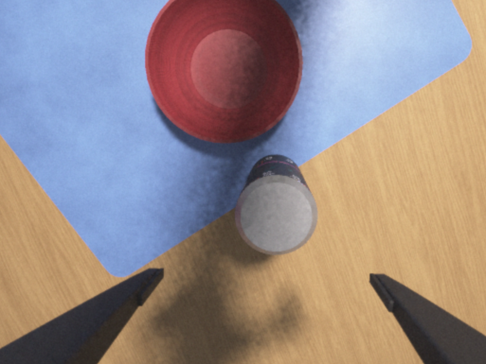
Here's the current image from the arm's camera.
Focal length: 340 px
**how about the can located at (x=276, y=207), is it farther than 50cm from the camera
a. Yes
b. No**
b. No

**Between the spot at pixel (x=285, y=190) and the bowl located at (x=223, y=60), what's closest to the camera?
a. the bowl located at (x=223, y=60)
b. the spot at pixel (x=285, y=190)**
b. the spot at pixel (x=285, y=190)

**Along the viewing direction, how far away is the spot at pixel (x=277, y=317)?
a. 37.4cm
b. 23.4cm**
a. 37.4cm

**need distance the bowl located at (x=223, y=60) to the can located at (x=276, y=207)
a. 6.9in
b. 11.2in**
a. 6.9in

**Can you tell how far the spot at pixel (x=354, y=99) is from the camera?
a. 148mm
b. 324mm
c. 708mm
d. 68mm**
b. 324mm

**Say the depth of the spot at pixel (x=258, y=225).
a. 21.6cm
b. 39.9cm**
a. 21.6cm

